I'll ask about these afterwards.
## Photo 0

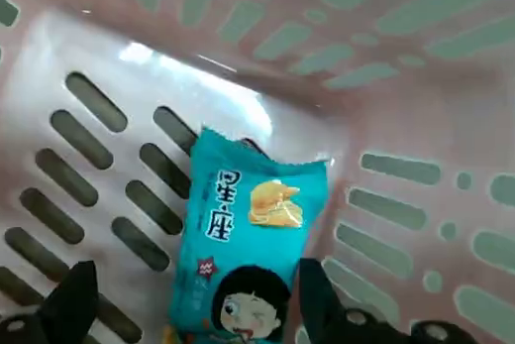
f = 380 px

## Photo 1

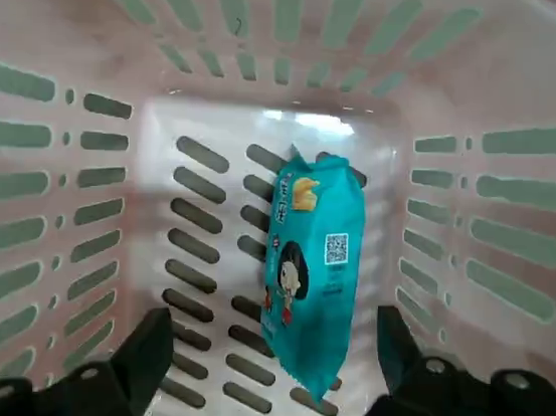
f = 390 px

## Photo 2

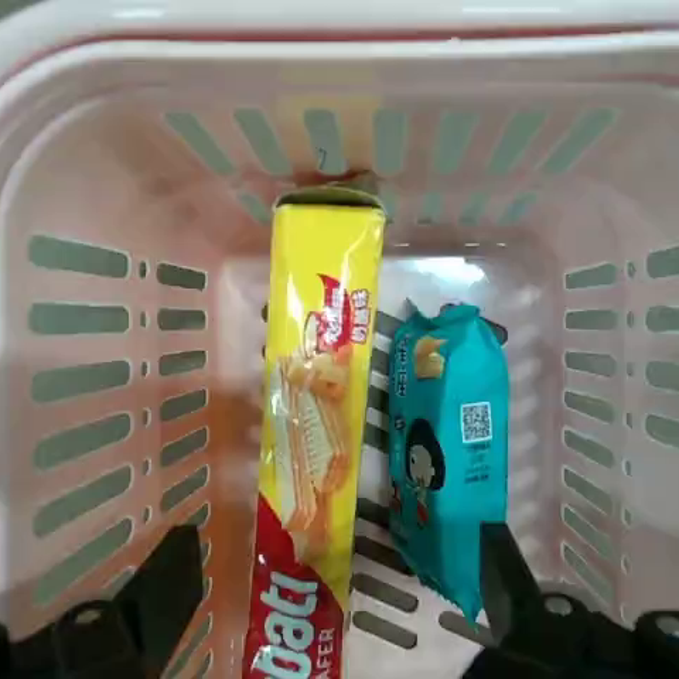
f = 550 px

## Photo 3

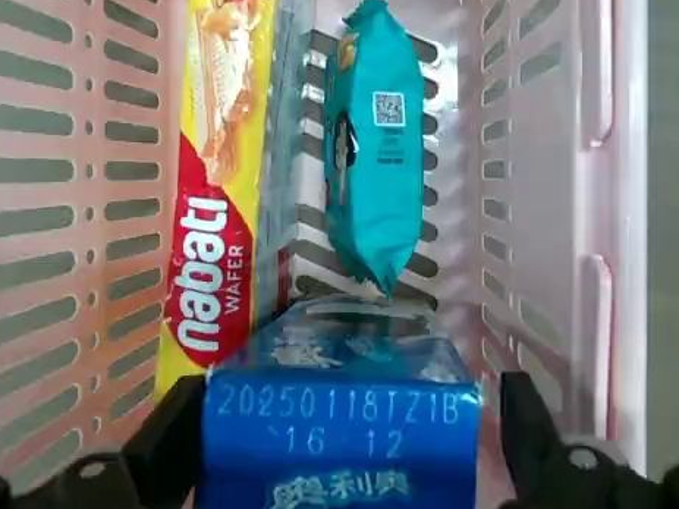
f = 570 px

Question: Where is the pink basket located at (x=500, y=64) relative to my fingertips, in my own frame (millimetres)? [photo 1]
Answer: Travel 73 millimeters to the right, 94 millimeters up and 20 millimeters back.

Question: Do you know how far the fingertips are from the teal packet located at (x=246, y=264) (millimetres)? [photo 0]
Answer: My estimate: 18 millimeters.

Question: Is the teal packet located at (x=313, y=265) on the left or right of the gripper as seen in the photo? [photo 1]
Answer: From what I can see, right.

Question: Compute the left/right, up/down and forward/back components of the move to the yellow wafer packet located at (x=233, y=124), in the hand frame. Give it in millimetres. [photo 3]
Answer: 45 millimeters to the left, 70 millimeters up and 47 millimeters forward.

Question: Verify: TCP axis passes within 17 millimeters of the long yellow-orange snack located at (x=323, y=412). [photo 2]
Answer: no

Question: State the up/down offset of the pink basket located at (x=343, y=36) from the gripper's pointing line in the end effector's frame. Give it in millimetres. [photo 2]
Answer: You need 118 millimeters up.

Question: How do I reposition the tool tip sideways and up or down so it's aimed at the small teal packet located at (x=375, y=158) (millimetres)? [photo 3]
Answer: Shift it 1 millimeter to the right and 55 millimeters up.

